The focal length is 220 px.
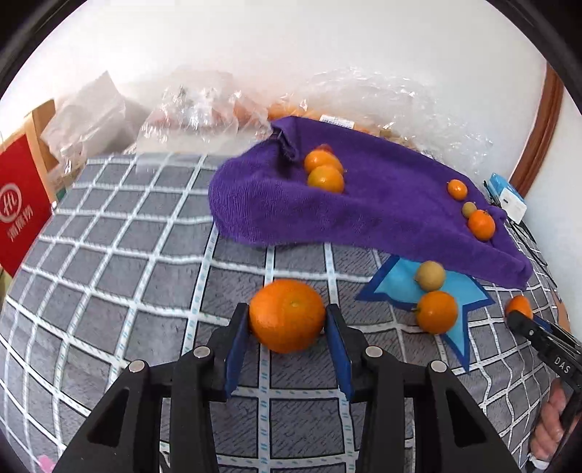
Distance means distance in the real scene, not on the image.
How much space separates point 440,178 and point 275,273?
328 mm

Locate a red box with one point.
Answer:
(22, 210)

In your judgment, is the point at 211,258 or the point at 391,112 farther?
the point at 391,112

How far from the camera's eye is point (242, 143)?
0.786 feet

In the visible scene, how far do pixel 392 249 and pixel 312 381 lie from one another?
12.1 centimetres

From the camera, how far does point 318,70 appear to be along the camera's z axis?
0.327 m

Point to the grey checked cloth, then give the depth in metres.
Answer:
(145, 276), 0.127 metres

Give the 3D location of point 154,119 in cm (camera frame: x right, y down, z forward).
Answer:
(-17.1, -17.1, 21.1)

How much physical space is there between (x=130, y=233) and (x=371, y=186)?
0.247 metres

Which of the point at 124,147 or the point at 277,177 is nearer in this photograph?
the point at 277,177

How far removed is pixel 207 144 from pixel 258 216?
156mm

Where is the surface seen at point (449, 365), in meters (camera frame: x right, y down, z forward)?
(0.114, 0.080, 0.112)

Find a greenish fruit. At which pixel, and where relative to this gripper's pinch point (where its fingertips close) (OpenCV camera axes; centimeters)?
(430, 275), offset (10.9, -1.7, 1.4)

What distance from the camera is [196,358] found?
7.0cm

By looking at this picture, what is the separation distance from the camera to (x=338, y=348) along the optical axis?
0.277ft

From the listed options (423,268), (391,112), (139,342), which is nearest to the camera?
(139,342)

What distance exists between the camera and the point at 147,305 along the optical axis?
0.377 ft

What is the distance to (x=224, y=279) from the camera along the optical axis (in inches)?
5.37

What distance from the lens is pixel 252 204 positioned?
139mm

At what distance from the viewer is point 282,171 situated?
7.78 inches
